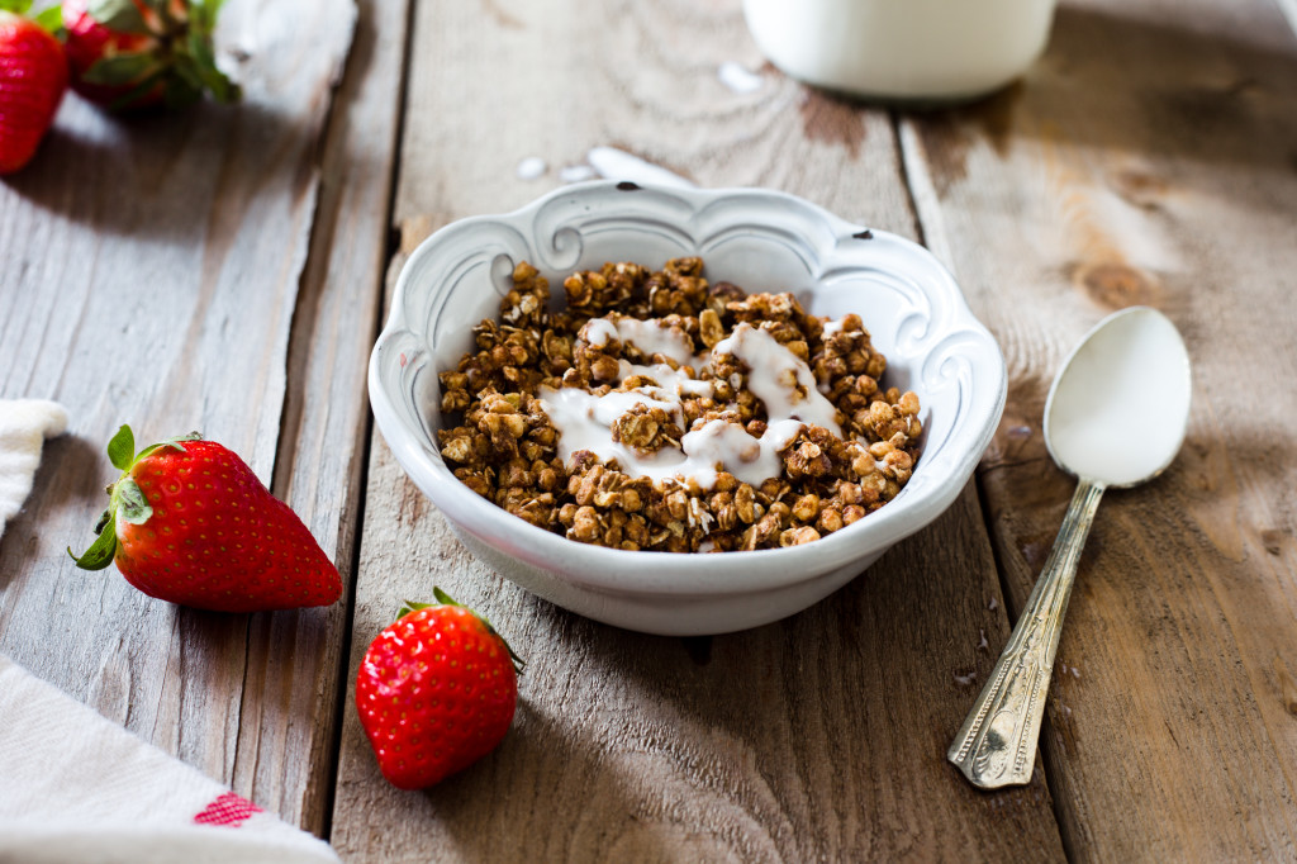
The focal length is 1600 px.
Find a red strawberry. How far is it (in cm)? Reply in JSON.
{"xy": [205, 532], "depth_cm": 29.0}
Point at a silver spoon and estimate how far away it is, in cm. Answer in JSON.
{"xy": [1101, 450], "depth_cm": 34.5}
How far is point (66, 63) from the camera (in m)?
0.417
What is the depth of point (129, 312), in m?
0.372
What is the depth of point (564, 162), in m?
0.419
